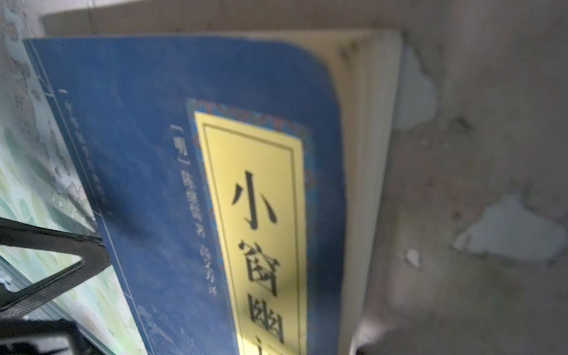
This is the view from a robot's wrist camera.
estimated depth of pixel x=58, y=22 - 10.5 centimeters.
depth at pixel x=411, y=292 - 7.1 centimeters.
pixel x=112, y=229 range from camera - 11.6 centimeters.
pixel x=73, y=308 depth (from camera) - 27.6 centimeters.
